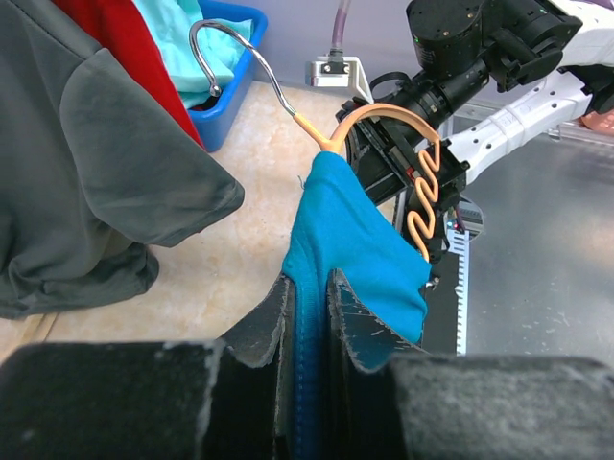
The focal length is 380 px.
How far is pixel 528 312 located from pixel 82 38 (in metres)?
0.653

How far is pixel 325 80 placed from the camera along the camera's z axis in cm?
35.5

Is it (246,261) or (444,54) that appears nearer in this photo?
(444,54)

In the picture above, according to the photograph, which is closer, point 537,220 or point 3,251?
point 3,251

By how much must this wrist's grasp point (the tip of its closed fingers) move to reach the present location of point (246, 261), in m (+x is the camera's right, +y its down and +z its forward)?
(-0.109, 0.031, 0.466)

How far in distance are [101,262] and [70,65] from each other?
40.5 centimetres

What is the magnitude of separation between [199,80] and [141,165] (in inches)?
13.51

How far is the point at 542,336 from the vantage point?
0.571m

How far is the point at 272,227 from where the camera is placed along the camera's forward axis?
0.648 meters

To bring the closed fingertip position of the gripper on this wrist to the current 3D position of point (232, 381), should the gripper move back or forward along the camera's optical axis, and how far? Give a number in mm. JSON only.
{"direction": "back", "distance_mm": 105}

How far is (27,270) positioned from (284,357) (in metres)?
0.640

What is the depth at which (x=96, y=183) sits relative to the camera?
30.9 centimetres

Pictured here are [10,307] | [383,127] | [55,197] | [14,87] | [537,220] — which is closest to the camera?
[14,87]

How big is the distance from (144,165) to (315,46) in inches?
23.11

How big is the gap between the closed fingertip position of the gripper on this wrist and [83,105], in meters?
0.209

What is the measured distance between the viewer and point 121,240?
47.3 cm

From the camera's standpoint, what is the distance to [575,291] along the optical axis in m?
0.609

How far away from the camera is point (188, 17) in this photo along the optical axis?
643 millimetres

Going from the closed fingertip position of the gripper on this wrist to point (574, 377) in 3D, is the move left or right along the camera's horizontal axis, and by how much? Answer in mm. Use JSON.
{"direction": "right", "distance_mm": 22}

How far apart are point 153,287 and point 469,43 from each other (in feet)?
1.745

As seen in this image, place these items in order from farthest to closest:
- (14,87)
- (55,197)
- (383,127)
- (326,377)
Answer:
(55,197) > (383,127) > (14,87) > (326,377)

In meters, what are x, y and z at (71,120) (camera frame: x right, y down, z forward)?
(-0.166, -0.076, 0.255)

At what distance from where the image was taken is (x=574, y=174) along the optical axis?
0.729 meters

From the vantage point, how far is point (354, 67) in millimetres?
352

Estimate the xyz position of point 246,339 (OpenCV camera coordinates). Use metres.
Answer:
(-0.014, 0.024, 0.081)

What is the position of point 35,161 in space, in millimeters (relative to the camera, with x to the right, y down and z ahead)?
(-289, -72, 387)

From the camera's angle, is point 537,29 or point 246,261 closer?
point 537,29
